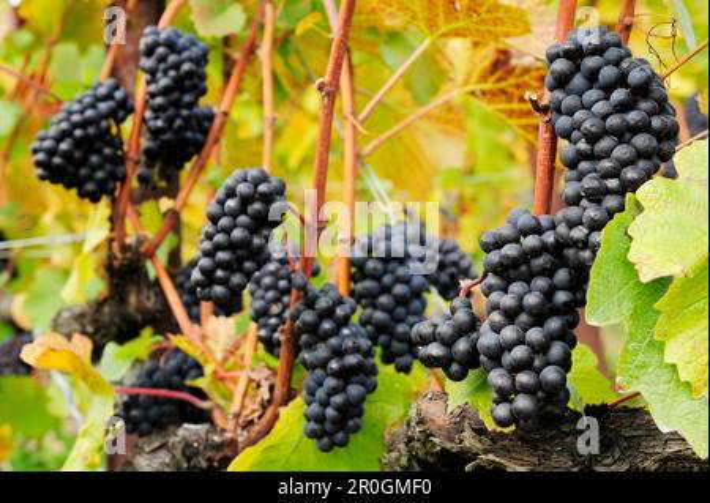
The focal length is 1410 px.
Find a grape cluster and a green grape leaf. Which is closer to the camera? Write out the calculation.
Grape cluster: pixel (571, 237), depth ≈ 70.0 cm
Green grape leaf: pixel (358, 445), depth ≈ 90.2 cm
Compare the depths: 70.0 < 90.2
Answer: grape cluster
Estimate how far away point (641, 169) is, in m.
0.70
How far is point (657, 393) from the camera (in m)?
0.69
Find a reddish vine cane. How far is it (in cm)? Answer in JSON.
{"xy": [213, 134], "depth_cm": 101.7}
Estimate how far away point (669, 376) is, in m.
0.69
